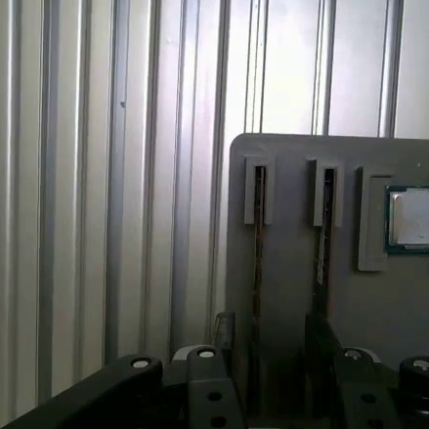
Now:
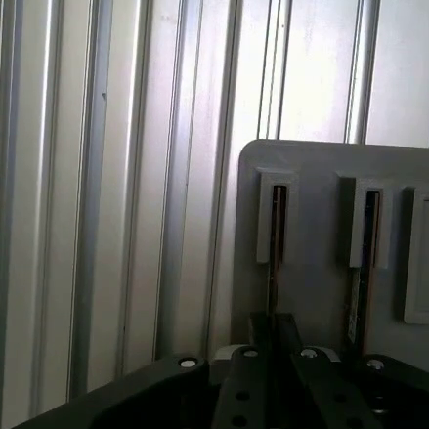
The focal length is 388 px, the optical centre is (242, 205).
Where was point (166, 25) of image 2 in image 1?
[170, 49]
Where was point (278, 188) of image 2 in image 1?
[261, 168]
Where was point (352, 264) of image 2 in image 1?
[315, 223]
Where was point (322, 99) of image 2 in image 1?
[293, 101]
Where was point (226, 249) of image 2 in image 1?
[222, 220]
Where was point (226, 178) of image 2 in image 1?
[220, 165]
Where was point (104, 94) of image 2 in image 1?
[123, 103]
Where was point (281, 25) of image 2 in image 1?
[260, 44]
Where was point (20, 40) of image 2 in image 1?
[56, 64]
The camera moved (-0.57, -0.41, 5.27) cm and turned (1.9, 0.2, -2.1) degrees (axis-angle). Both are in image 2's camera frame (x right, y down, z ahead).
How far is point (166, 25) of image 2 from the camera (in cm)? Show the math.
Match in image 1: (170, 49)
Lens distortion: small
Corrected for the turn = (170, 49) rotated by (-1.9, -0.2, 2.1) degrees = (175, 61)
Shift in y = 61 − 25 = 36 px
Pixels from centre = 61 − 205 = -144 px
Depth = (focal length × move down − pixels from centre × move ahead) ÷ shift = (388 × (-0.41) − (-144) × 5.27) ÷ 36 = (-159.08 − (-758.88)) ÷ 36 = 599.8 ÷ 36 = 16.7 cm
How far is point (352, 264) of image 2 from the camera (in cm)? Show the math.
Match in image 1: (315, 223)
Lens distortion: small
Corrected for the turn = (315, 223) rotated by (-1.9, -0.2, 2.1) degrees = (313, 239)
Shift in x = 313 − 352 = -39 px
Pixels from centre = 313 − 242 = 71 px
Depth = (focal length × move right − pixels from centre × move ahead) ÷ shift = (388 × (-0.57) − 71 × 5.27) ÷ (-39) = (-221.16 − 374.17) ÷ (-39) = -595.33 ÷ (-39) = 15.3 cm
